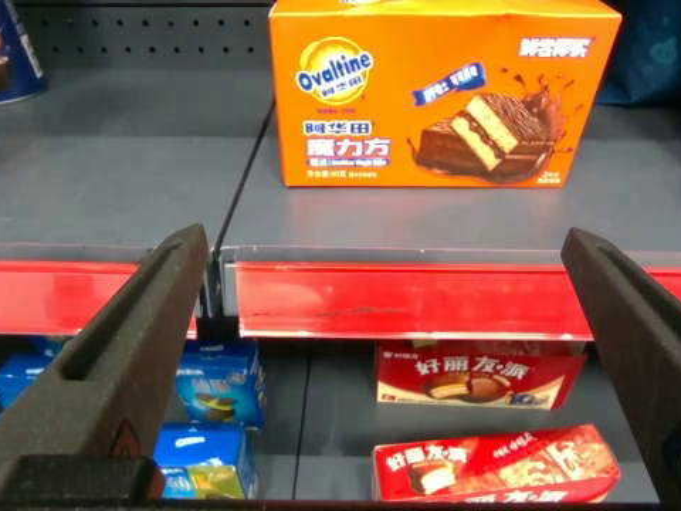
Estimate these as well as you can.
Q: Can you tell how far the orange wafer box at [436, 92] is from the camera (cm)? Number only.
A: 24.2
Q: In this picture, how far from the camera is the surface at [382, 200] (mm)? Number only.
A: 271
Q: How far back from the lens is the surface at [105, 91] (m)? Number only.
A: 0.423
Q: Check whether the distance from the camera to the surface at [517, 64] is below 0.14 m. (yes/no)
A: No.
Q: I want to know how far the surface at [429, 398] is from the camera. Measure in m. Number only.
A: 0.579
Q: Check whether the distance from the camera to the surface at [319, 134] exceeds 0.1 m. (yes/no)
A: Yes.
